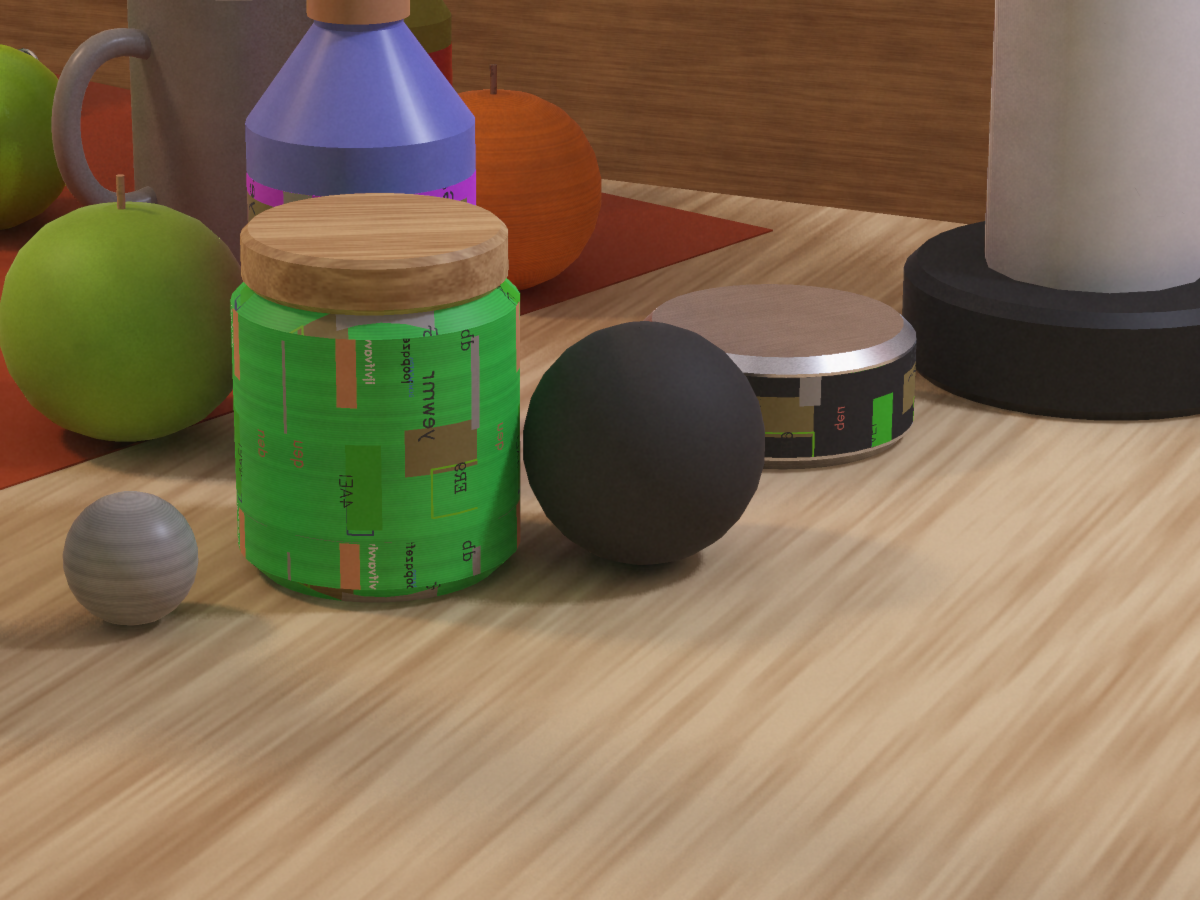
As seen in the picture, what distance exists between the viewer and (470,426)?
89.6 centimetres

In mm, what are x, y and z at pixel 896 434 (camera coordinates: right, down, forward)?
(90, -5, 1023)

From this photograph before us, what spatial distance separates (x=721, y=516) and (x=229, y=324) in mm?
181

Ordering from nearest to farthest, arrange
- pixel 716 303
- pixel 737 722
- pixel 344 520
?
pixel 737 722, pixel 344 520, pixel 716 303

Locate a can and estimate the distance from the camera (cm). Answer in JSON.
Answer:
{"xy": [811, 366], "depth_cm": 99.9}

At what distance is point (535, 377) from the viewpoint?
1.09 meters

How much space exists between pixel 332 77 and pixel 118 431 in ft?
0.42

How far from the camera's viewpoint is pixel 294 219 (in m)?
0.91

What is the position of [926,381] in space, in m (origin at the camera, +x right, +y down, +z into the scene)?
(0.105, -0.022, 1.092)

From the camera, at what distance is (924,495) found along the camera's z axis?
0.99 m

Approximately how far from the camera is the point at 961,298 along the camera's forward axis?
3.494ft

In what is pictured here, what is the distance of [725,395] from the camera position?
0.91 m

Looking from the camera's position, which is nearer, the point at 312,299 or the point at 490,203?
the point at 312,299

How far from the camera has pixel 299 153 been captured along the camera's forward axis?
96.6 cm

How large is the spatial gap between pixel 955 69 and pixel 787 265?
111.26 inches

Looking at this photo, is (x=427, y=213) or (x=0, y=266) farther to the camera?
(x=0, y=266)

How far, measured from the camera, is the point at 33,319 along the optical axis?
1.00 m

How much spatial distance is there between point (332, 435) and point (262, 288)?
43 millimetres
